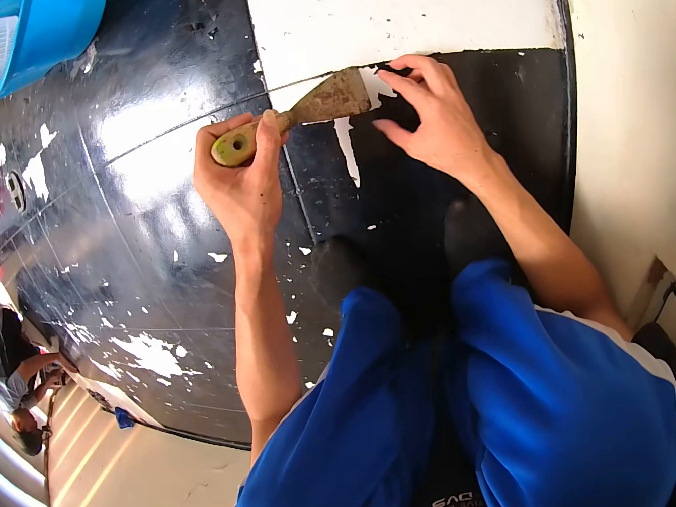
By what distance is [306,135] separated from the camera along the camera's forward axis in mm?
376

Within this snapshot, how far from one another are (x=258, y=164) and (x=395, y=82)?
0.570ft

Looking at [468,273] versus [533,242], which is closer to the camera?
[533,242]

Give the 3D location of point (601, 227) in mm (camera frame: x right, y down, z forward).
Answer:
(331, -28, 283)

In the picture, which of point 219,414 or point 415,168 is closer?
point 415,168

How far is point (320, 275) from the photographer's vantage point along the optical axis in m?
0.474

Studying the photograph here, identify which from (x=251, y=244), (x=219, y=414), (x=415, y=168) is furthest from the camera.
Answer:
(x=219, y=414)

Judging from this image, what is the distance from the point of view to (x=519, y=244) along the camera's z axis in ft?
0.974

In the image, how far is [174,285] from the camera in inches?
22.61

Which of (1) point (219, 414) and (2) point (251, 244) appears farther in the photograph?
(1) point (219, 414)

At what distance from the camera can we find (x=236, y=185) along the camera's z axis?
9.73 inches

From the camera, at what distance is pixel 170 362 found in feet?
2.597

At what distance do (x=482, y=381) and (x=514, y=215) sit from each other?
0.175 metres

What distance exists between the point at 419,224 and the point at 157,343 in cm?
76.9

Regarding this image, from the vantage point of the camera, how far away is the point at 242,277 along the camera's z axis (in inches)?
11.20

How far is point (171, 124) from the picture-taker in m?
0.384

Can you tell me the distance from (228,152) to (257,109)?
0.524 ft

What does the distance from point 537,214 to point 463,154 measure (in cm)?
10.7

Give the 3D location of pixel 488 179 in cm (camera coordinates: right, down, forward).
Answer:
(15.1, -7.5, 27.9)

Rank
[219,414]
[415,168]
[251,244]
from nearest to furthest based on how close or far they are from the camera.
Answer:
[251,244], [415,168], [219,414]

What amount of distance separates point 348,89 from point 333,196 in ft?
0.494

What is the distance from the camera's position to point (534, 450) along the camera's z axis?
0.113 meters

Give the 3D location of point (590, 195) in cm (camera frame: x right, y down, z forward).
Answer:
(32.9, -7.3, 29.8)
